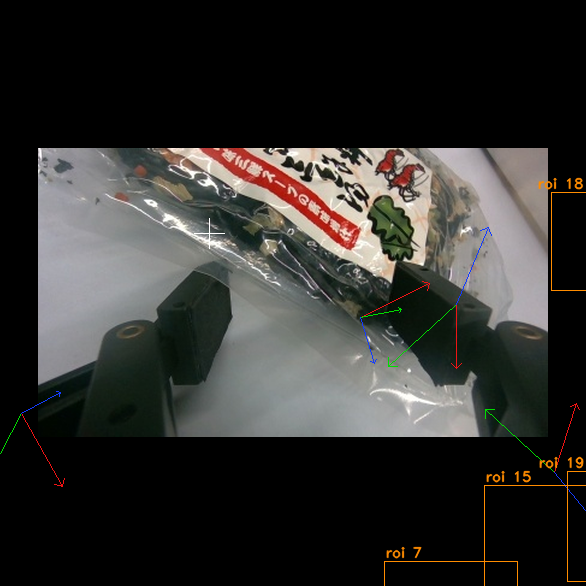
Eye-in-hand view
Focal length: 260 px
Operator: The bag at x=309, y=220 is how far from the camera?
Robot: Around 10.6 cm.
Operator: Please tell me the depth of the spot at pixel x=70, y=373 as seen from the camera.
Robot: Around 6.0 cm.
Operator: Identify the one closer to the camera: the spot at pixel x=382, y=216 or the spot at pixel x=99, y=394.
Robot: The spot at pixel x=99, y=394.
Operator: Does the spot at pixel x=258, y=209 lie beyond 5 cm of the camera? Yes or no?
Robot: Yes.
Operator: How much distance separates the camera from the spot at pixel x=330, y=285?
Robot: Around 10.3 cm.
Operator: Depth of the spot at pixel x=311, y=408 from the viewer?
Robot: Around 10.3 cm.
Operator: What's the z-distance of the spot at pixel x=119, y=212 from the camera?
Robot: Around 8.4 cm.
